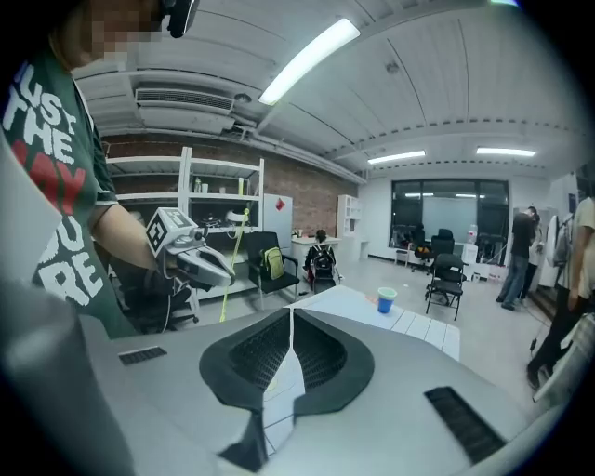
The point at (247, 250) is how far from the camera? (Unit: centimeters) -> 166.0
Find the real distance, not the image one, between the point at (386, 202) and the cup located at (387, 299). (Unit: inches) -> 180.6
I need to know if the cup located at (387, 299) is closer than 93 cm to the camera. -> yes
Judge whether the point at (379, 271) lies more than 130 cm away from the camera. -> yes
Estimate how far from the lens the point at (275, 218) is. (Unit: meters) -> 2.106
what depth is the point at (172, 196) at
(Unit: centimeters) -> 122.1
